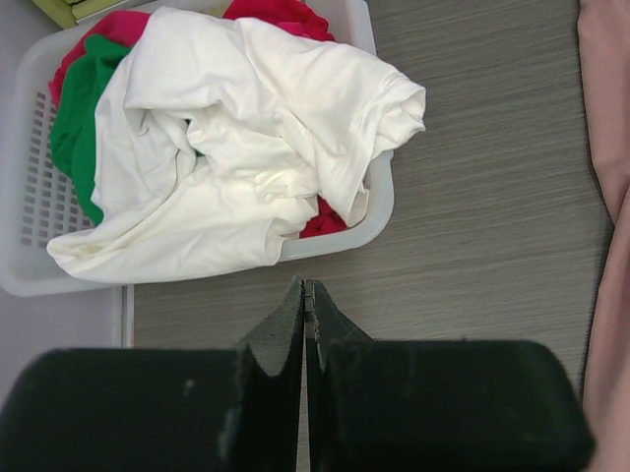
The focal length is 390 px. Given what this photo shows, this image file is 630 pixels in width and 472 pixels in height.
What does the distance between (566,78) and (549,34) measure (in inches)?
2.03

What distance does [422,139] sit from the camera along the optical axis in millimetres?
384

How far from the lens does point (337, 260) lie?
0.373 metres

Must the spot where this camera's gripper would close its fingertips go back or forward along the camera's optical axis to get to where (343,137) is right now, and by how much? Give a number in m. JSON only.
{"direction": "forward", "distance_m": 0.118}

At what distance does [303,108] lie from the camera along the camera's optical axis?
11.25 inches

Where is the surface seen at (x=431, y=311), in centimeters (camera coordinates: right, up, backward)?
(10.3, -6.5, -34.4)

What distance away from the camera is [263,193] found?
305 millimetres

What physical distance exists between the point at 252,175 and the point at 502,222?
227 mm

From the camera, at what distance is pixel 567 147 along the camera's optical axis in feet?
1.154

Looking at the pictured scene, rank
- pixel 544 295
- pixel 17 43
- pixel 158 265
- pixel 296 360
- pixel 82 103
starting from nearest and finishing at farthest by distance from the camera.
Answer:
pixel 296 360 → pixel 158 265 → pixel 544 295 → pixel 82 103 → pixel 17 43

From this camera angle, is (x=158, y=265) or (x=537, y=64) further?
(x=537, y=64)

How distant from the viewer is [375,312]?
355 millimetres

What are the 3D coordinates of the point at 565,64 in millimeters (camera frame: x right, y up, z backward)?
(242, 169, -371)

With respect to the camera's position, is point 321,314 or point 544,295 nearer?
point 321,314

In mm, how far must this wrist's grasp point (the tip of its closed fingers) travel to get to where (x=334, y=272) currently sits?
224

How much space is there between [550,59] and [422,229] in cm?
21.2

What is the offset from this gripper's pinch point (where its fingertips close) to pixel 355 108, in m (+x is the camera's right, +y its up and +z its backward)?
(0.031, 0.107, -0.115)

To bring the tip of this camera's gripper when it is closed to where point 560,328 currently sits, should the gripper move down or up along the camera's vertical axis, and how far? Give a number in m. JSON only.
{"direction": "down", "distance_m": 0.057}

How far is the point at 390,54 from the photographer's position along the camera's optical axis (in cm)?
41.5

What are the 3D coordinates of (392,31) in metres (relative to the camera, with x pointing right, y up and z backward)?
(0.084, 0.227, -0.421)

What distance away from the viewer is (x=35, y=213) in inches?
14.36

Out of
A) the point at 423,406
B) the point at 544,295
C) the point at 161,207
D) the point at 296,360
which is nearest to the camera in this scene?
the point at 423,406

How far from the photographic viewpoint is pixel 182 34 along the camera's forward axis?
26.8cm

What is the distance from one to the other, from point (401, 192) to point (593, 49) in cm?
22.4

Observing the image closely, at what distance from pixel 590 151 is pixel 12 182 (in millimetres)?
531

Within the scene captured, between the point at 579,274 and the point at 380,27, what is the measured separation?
0.322m

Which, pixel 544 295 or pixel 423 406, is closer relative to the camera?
pixel 423 406
